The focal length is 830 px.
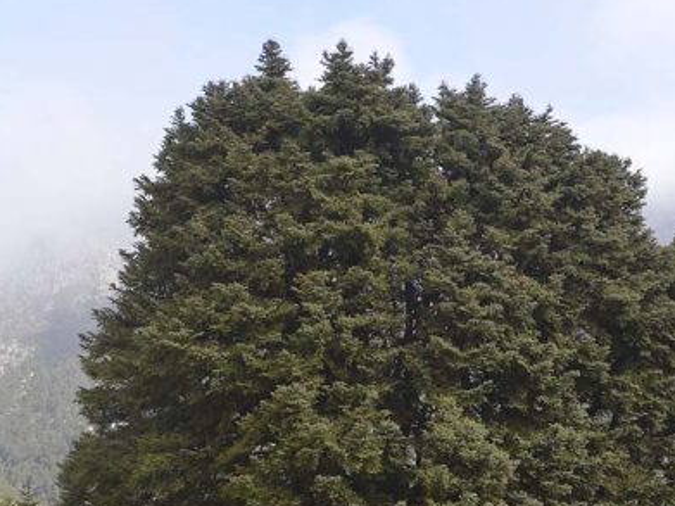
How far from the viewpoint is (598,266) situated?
1963 centimetres

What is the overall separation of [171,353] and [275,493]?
160 inches

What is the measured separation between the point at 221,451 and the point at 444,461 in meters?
5.04

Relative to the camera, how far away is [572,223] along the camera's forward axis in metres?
20.1

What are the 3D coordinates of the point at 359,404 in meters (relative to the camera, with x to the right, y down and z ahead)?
(0.46, 3.08, 16.59)

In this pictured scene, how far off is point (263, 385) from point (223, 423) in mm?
1435

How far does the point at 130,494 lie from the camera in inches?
748

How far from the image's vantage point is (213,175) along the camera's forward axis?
2074cm

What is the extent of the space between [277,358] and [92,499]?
6.92m

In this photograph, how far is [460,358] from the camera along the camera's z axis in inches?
675

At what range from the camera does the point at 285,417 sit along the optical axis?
1650 centimetres

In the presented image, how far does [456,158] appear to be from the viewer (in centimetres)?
2010

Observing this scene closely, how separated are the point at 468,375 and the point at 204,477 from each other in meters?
6.20

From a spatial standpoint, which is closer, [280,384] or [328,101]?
[280,384]

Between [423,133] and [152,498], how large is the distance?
429 inches

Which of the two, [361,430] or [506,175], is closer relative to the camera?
[361,430]

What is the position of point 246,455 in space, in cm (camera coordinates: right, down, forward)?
(-195, 432, 1758)

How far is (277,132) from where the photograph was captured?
2147 cm

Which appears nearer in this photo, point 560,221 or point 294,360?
point 294,360

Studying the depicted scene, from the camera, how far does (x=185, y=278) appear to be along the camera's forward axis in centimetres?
1967

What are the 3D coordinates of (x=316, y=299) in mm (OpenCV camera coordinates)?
(-436, 1006, 17691)
